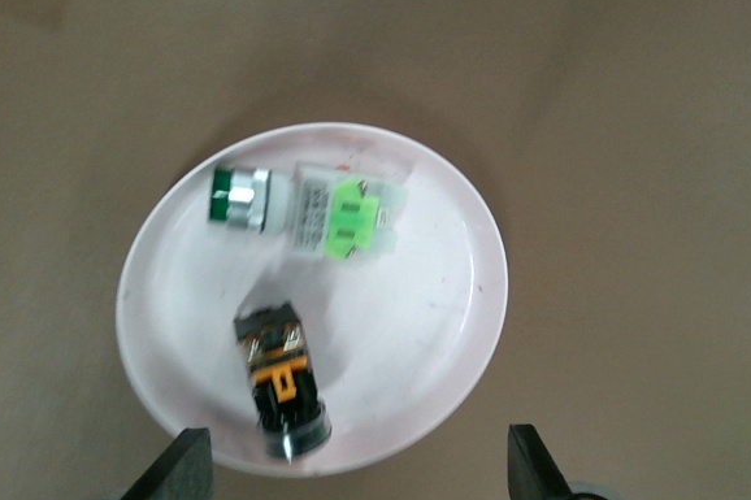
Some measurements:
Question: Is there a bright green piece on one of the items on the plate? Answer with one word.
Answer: Yes

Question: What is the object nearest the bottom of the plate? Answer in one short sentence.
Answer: It is a black electrical part with an orange piece on it, which looks like a push-button switch.

Question: Operator question: is the orange switch at (282, 377) to the gripper's left in this view?
Answer: Yes

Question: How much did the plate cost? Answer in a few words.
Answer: Can't tell from the photo.

